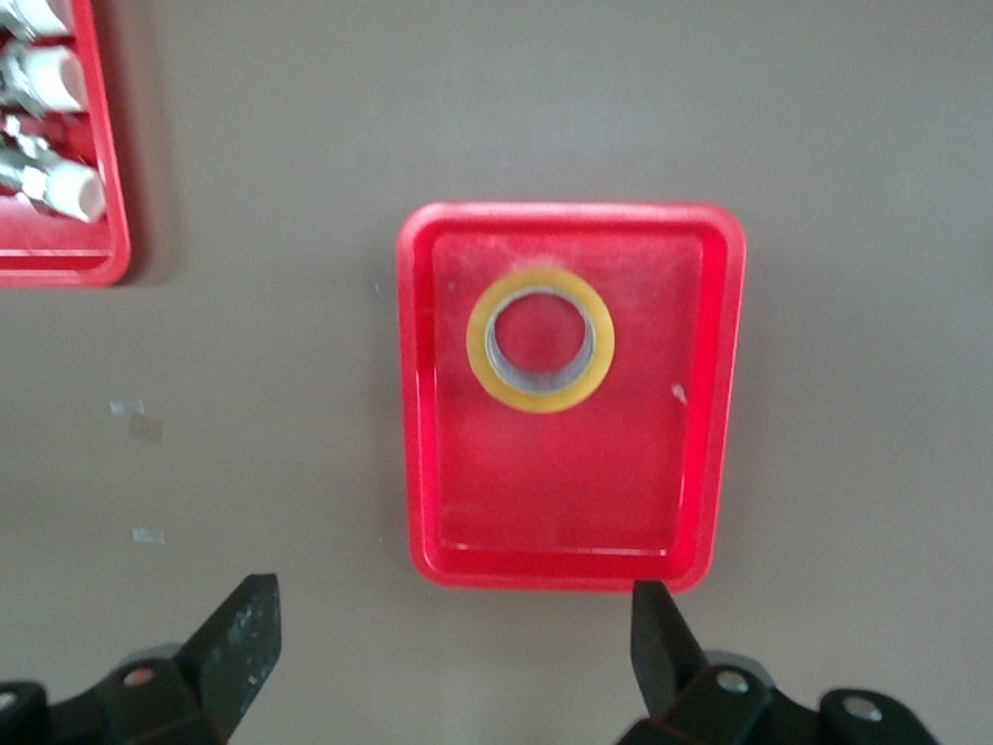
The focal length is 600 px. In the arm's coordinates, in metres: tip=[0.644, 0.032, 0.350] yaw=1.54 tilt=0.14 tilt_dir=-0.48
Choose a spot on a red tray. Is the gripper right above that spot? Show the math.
Red tray: at (584, 488)
Where the gripper would land: (509, 344)
Offset right in the picture ≈ 0.065 m
Offset up in the picture ≈ -0.131 m
Picture right, in the arm's axes = (cos(yaw), sin(yaw)) = (cos(1.54), sin(1.54)) = (0.031, 1.000)
Picture up, in the arm's axes = (-sin(yaw), cos(yaw)) = (-1.000, 0.031)
Move = offset right · picture right + offset up · picture up = 0.065 · (0.031, 1.000) + (-0.131) · (-1.000, 0.031) = (0.133, 0.061) m
Target = tip + move = (0.644, 0.032) + (0.133, 0.061) = (0.777, 0.093) m
Distance to move = √(0.133² + 0.061²) = 0.146 m
Lined up (within 0.02 m)? 0.146 ≥ 0.02, so no
